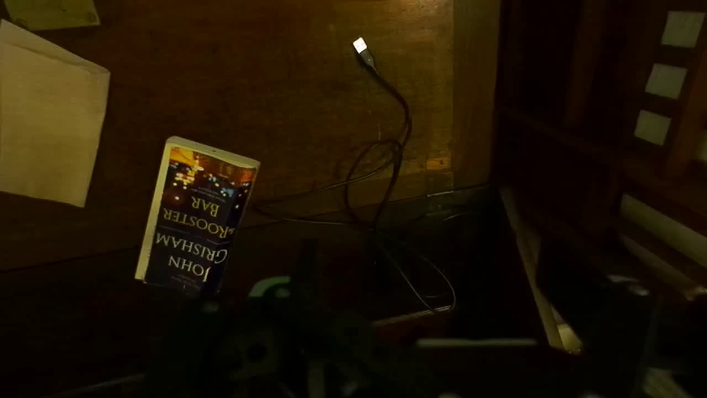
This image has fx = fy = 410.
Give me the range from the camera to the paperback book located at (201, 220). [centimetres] 50 centimetres
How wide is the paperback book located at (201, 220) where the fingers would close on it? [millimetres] 104 millimetres
